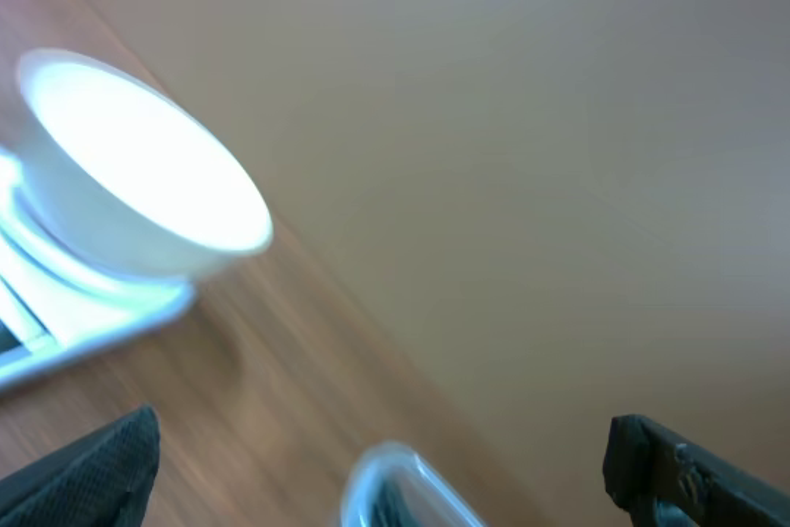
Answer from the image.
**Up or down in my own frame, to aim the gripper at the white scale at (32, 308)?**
down

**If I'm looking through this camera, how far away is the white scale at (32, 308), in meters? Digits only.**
0.258

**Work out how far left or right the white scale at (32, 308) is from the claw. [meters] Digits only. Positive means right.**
-0.197

